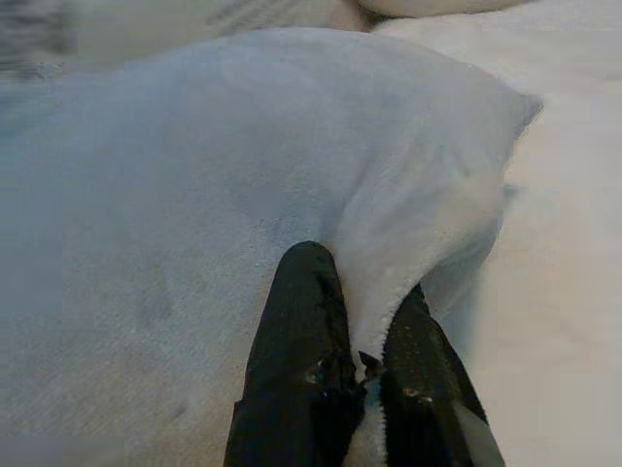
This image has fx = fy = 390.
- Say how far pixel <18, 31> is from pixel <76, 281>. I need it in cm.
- Around 31.9 centimeters
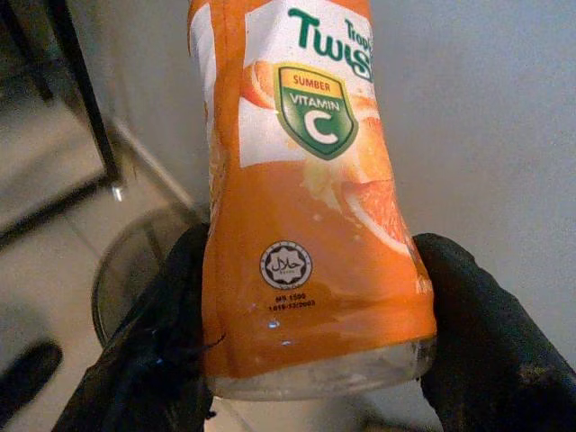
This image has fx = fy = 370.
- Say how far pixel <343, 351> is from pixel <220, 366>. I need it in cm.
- Around 2.2 centimeters
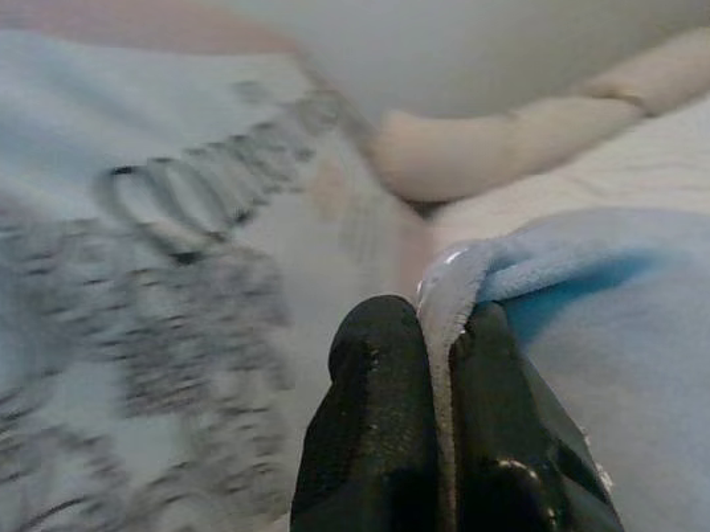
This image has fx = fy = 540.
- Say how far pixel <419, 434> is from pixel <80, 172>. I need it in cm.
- Around 22.9 centimeters
